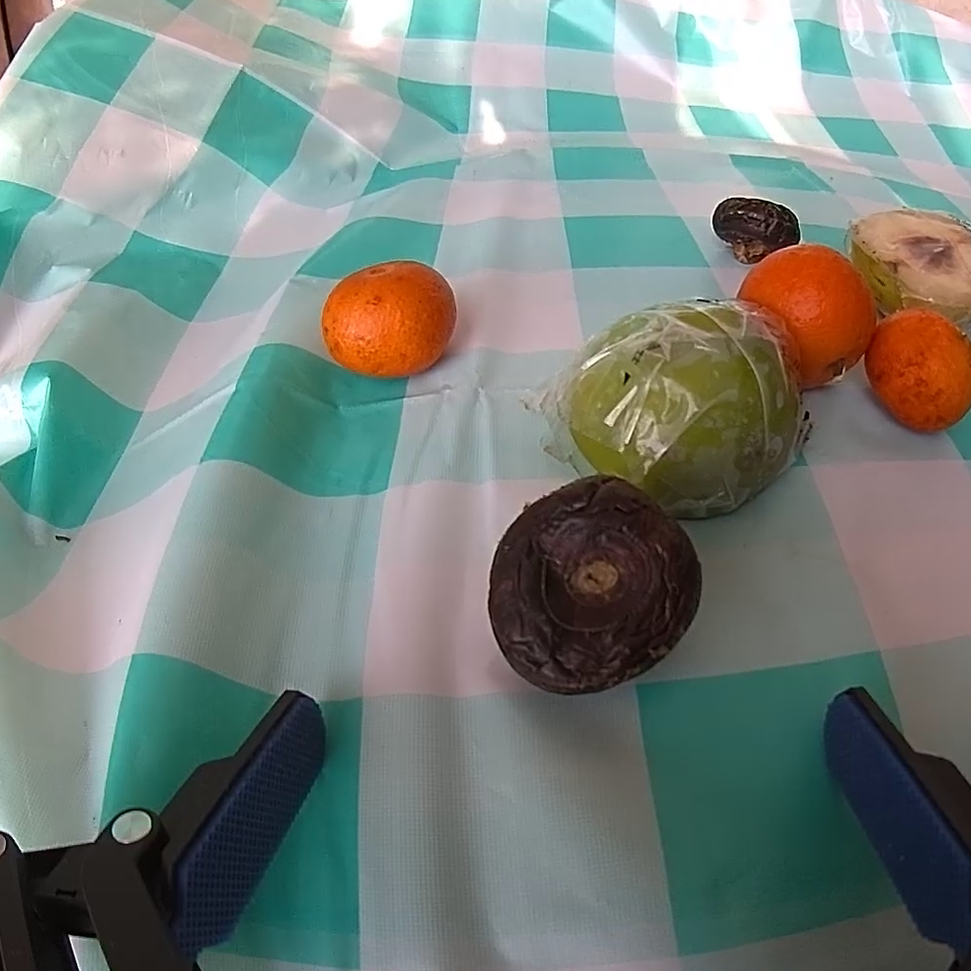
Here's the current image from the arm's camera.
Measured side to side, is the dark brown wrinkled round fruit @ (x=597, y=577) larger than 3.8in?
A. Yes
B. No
B
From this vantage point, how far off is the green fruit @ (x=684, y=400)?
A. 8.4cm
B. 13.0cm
B
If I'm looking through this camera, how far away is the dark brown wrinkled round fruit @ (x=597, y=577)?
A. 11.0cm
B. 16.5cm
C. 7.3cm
A
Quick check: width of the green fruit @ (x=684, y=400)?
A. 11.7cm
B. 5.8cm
B
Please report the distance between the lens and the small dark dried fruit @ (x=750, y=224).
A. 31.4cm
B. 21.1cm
B
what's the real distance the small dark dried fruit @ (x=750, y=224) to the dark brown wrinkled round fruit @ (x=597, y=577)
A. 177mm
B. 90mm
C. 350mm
A
